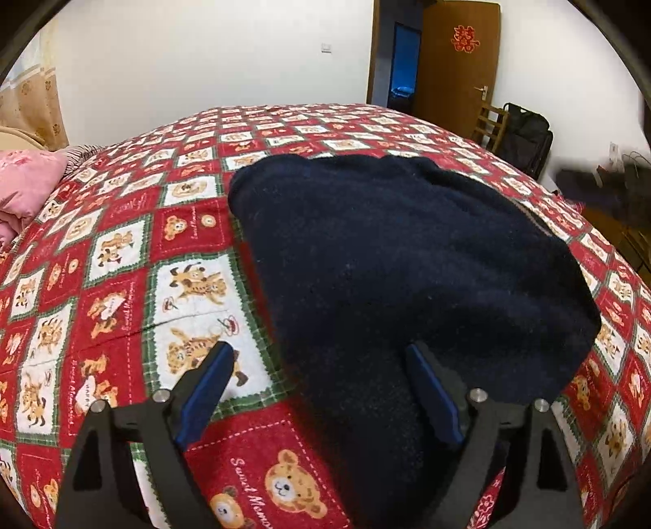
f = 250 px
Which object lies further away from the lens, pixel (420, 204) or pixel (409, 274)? pixel (420, 204)
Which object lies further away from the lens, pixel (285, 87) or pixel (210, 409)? pixel (285, 87)
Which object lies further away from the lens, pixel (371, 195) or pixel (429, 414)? pixel (371, 195)
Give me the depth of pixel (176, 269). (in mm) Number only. 200
